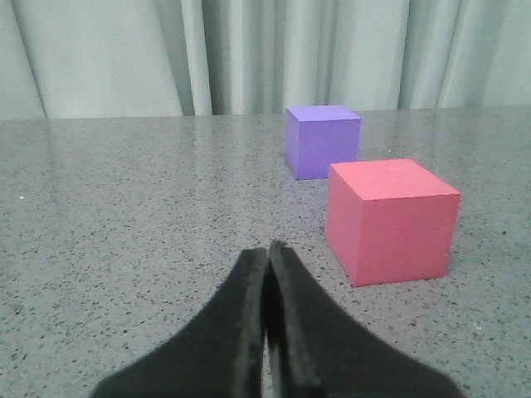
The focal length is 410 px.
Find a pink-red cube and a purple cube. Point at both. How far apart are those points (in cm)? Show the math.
Pink-red cube: pixel (392, 211), depth: about 23.3 cm
Purple cube: pixel (323, 133), depth: about 38.7 cm
Gap in the image plane: about 6.5 cm
Depth gap = 38.7 - 23.3 = 15.4 cm
Straight-line distance = sqrt(gap in the image plane^2 + depth gap^2) = sqrt(6.5^2 + 15.4^2) = 16.7 cm
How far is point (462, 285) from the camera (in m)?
0.252
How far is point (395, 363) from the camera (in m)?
0.064
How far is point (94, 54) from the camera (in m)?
0.583
